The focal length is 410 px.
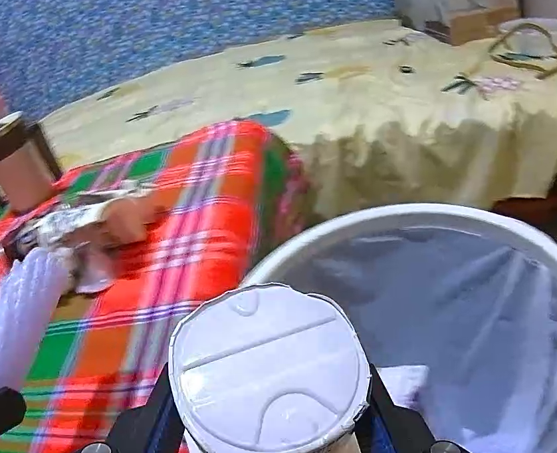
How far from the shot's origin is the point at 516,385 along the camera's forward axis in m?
0.259

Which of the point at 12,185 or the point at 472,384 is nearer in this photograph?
the point at 472,384

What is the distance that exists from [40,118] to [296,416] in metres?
1.787

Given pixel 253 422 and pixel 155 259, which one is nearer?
pixel 253 422

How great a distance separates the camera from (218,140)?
50.8 centimetres

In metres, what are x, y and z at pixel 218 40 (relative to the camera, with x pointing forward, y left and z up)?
(1.413, 0.216, 0.698)

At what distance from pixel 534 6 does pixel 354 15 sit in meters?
0.667

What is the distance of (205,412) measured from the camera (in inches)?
3.26

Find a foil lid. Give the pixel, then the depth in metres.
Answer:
[268, 364], 0.091 metres

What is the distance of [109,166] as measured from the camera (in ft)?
1.784

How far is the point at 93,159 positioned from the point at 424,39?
1001 millimetres

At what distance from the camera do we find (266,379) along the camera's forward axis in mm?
88

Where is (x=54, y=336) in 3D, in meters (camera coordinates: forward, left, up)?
(0.278, 0.175, -0.082)

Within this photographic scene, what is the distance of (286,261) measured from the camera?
0.288 metres

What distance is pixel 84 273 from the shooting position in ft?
1.011

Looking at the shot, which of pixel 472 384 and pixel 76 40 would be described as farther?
pixel 76 40

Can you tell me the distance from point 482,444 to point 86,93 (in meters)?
1.676

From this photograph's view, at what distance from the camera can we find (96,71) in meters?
1.414
